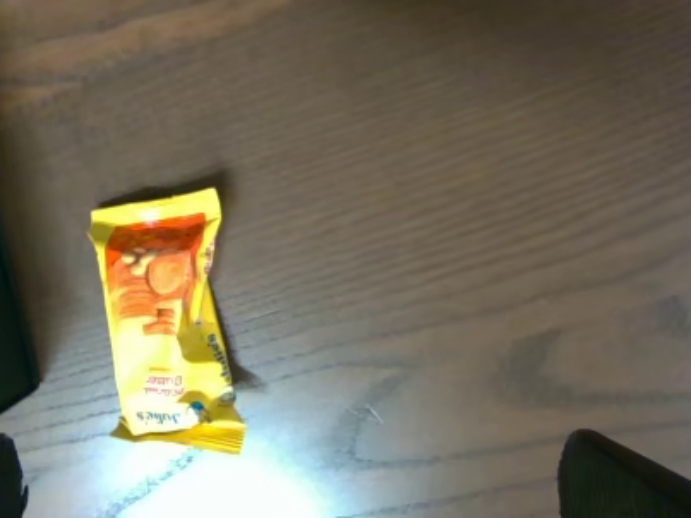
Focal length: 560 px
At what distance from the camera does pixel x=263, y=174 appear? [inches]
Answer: ~10.5 in.
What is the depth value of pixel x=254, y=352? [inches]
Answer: ~10.7 in.
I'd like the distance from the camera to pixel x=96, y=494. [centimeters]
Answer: ~27.3 cm.
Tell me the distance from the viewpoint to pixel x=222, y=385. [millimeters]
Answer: ~255 mm.
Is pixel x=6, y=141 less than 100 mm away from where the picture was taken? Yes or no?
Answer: No.
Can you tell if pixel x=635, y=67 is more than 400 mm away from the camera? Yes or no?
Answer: No.
